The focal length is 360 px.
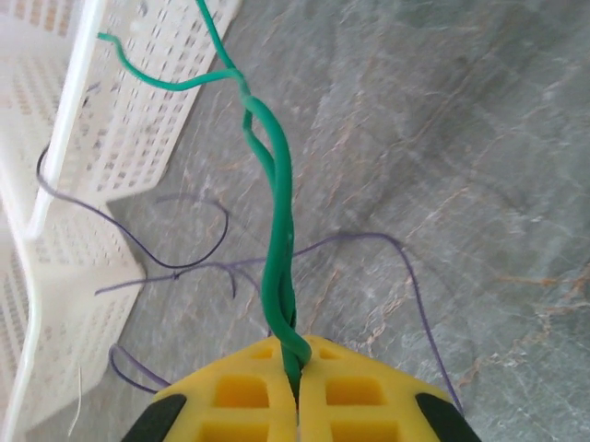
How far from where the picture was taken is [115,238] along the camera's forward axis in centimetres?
36.5

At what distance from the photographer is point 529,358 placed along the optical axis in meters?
0.15

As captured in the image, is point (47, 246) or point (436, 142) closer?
point (436, 142)

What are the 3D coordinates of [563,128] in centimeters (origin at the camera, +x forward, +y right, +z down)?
(14.0, 10.4, -3.5)

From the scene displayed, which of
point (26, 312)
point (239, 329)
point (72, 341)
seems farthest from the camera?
point (26, 312)

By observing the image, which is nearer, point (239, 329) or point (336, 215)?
point (336, 215)

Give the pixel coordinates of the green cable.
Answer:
[277,212]

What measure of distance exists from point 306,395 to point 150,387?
14.19 inches

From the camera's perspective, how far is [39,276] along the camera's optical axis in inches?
10.17

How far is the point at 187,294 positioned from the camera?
0.31 meters

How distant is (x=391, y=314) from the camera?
18.9 centimetres

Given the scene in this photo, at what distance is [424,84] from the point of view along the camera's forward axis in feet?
0.57

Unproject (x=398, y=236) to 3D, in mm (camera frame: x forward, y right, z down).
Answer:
(186, 51, 9)

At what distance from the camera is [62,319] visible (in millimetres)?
282

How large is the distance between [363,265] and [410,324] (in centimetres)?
3.9

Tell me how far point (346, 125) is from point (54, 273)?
24.6 centimetres

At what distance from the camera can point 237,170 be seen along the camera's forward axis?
0.27 meters

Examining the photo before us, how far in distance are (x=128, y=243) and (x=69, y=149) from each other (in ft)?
0.61
